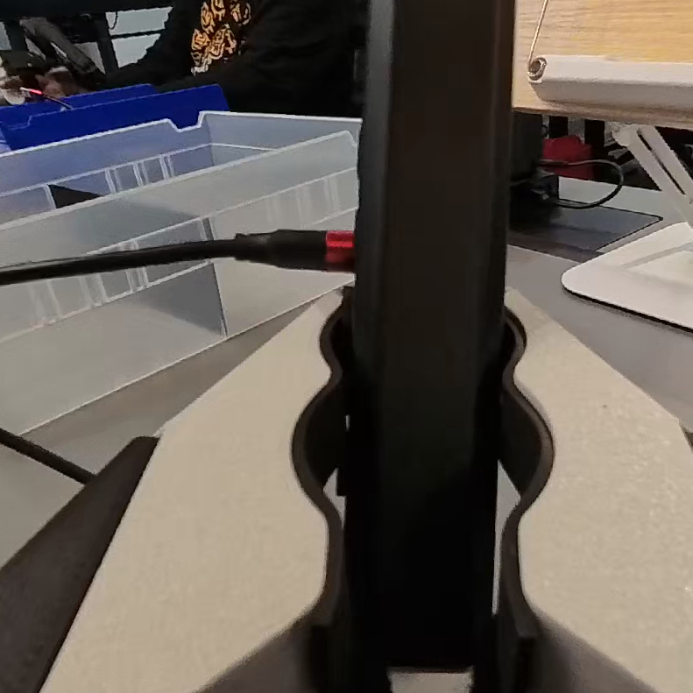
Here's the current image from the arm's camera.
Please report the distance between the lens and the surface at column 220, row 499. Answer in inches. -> About 3.4 in.
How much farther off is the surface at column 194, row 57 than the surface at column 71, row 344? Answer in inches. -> 44.2 in, approximately.
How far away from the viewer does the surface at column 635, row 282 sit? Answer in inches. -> The camera is 16.4 in from the surface at column 635, row 282.
